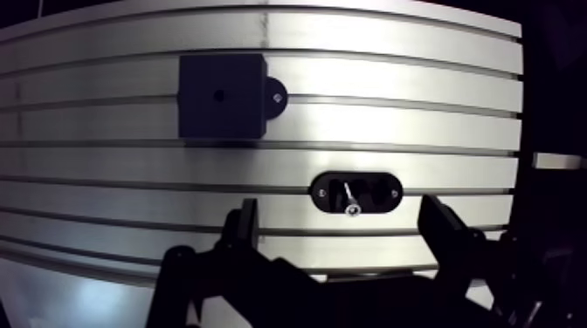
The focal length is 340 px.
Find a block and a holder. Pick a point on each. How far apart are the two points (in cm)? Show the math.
Block: at (220, 95), depth ≈ 28.5 cm
Holder: at (382, 192), depth ≈ 34.3 cm
Difference in the image plane ≈ 18.3 cm
Depth difference = 34.3 - 28.5 = 5.8 cm
Total distance = √(difference in the image plane² + depth difference²) = √(18.3² + 5.8²) = 19.2 cm
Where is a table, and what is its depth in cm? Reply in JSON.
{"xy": [394, 62], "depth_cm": 34.4}
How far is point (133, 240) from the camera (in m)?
0.384
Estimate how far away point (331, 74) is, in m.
0.344
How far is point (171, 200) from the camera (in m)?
0.373
